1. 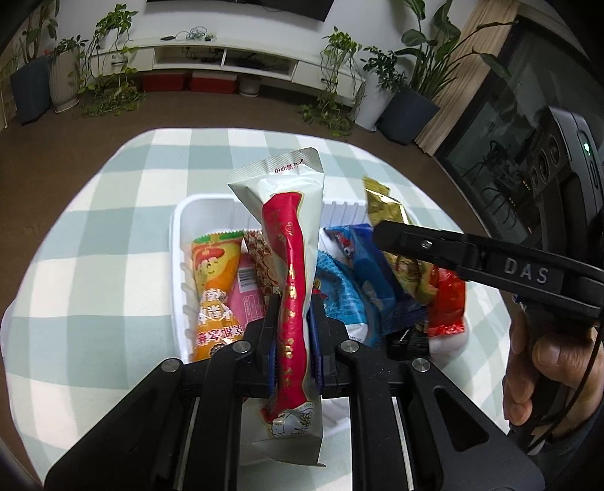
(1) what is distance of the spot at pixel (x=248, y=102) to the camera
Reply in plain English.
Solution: The depth at the spot at pixel (x=248, y=102) is 1427 mm.
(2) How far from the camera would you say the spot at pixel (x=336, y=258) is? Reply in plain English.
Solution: In this image, the depth of the spot at pixel (x=336, y=258) is roughly 237 mm.
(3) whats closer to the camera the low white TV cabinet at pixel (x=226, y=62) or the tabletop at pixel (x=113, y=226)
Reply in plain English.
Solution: Measured from the camera, the closer of the low white TV cabinet at pixel (x=226, y=62) and the tabletop at pixel (x=113, y=226) is the tabletop.
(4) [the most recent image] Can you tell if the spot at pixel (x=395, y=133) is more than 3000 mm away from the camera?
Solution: nope
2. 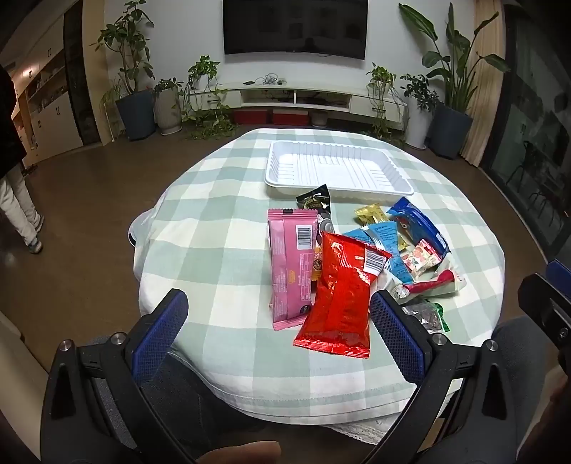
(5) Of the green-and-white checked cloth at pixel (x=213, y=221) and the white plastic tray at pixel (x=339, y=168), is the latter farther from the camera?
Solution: yep
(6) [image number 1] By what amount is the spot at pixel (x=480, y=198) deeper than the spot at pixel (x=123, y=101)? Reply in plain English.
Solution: From the camera, the spot at pixel (x=480, y=198) is more distant than the spot at pixel (x=123, y=101) by 1032 mm.
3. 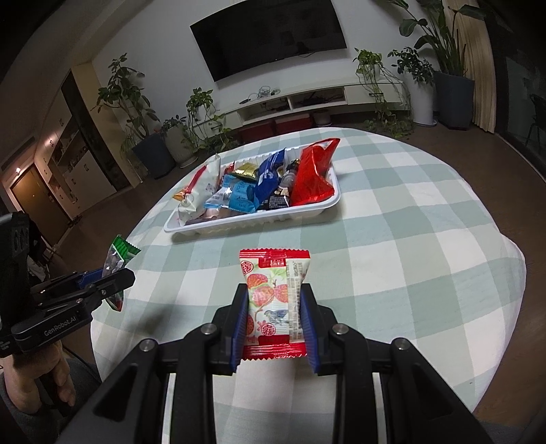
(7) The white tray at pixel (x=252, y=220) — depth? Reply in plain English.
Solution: Along the camera's viewing axis, the white tray at pixel (x=252, y=220) is 276 mm out.
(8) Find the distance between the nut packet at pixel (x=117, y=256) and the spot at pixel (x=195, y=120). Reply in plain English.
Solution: The real-world distance between the nut packet at pixel (x=117, y=256) and the spot at pixel (x=195, y=120) is approximately 2147 mm.
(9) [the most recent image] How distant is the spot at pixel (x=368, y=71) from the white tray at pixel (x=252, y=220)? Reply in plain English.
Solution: Measured point to point, the white tray at pixel (x=252, y=220) and the spot at pixel (x=368, y=71) are 1793 mm apart.
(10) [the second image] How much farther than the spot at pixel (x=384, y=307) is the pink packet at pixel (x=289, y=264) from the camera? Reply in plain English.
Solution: Relative to the camera, the pink packet at pixel (x=289, y=264) is deeper than the spot at pixel (x=384, y=307) by 124 mm.
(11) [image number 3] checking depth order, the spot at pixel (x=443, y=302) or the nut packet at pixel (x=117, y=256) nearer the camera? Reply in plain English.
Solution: Between the nut packet at pixel (x=117, y=256) and the spot at pixel (x=443, y=302), the nearer to the camera turns out to be the spot at pixel (x=443, y=302).
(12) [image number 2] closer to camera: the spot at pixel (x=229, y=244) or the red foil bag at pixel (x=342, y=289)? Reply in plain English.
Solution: Between the spot at pixel (x=229, y=244) and the red foil bag at pixel (x=342, y=289), the one closer to the camera is the red foil bag at pixel (x=342, y=289).
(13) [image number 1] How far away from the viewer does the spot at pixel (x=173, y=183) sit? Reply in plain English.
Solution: The distance from the camera to the spot at pixel (x=173, y=183) is 225 mm.
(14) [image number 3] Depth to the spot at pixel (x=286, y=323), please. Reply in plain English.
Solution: The camera sees the spot at pixel (x=286, y=323) at a depth of 99 mm.
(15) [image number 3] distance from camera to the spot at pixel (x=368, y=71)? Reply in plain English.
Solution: From where the picture was taken, the spot at pixel (x=368, y=71) is about 1166 mm away.
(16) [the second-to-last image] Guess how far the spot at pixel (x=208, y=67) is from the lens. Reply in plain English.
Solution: In camera coordinates, the spot at pixel (x=208, y=67) has a depth of 1572 mm.
